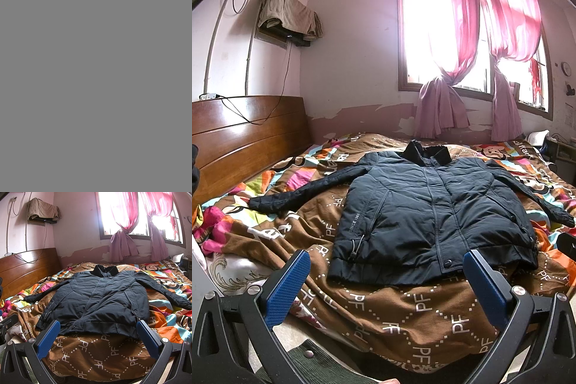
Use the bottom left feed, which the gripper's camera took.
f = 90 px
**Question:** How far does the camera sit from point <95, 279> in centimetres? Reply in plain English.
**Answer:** It's 69.1cm away.

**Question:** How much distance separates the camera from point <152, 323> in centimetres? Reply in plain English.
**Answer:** The depth is 28.9cm.

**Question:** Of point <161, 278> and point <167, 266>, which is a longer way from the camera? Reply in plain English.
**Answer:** Point <167, 266>, I'd say.

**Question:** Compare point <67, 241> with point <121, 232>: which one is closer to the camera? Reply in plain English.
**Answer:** Point <121, 232> is nearer.

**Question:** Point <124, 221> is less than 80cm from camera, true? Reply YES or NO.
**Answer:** NO.

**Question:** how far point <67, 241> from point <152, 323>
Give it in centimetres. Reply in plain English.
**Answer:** Roughly 172.8cm.

